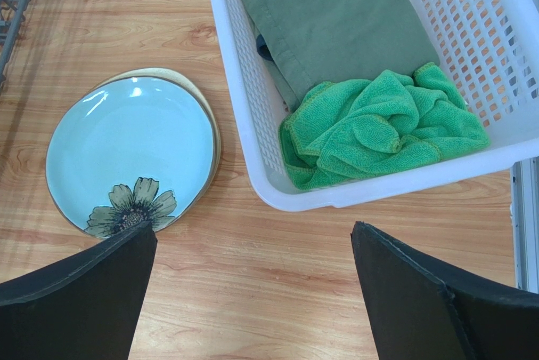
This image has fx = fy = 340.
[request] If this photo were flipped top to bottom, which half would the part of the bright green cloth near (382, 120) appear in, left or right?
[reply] right
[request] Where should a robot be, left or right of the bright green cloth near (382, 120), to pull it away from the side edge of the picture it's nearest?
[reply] left
